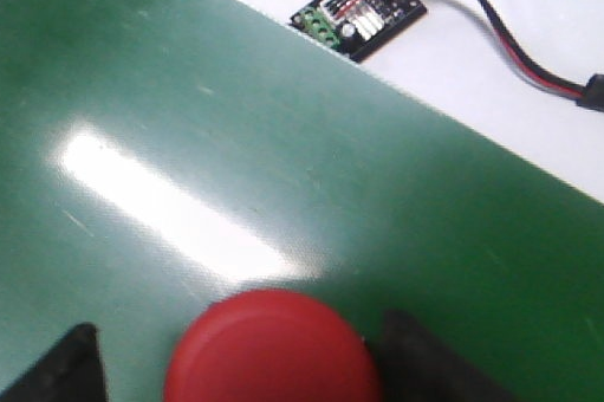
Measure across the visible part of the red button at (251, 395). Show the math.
Physical span ≈ 4.3 cm
Edge pixels: (164, 395), (381, 395)
Span in pixels = 381 - 164 = 217 px
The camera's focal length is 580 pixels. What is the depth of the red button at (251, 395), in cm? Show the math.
Distance from the camera = focal length × physical span / span in pixels = 580 × 4.3 / 217 = 11.5 cm
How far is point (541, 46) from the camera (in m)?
0.248
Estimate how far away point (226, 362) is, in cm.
11.6
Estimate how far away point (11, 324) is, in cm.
18.2
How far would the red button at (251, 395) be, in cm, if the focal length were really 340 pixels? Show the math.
Distance from the camera = focal length × physical span / span in pixels = 340 × 4.3 / 217 = 6.7 cm
